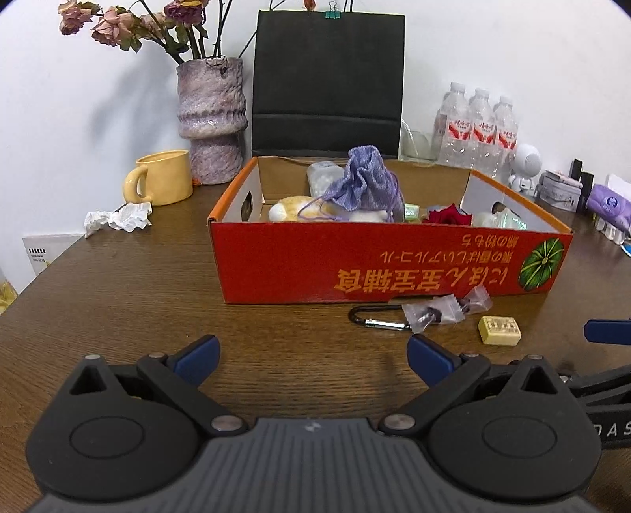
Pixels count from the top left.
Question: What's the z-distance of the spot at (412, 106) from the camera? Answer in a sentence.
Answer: The spot at (412, 106) appears at a camera distance of 20.8 inches.

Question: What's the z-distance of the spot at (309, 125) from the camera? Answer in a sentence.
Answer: The spot at (309, 125) appears at a camera distance of 17.9 inches.

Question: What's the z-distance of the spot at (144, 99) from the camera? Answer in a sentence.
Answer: The spot at (144, 99) appears at a camera distance of 20.3 inches.

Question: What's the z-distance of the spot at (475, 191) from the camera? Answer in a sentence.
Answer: The spot at (475, 191) appears at a camera distance of 15.1 inches.

